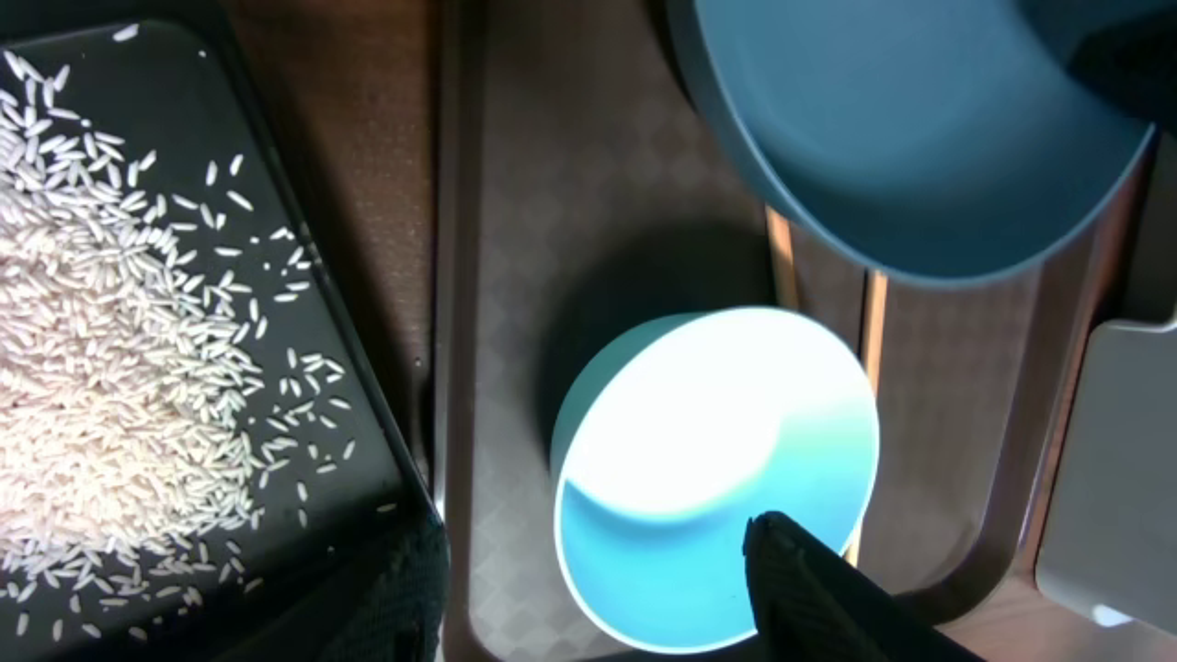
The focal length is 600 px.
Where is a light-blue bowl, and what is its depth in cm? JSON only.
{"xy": [718, 422], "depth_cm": 23.8}
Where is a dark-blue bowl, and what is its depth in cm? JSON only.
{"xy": [909, 127], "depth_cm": 22.5}
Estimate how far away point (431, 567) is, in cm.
9.5
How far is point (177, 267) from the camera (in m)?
0.166
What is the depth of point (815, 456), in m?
0.229
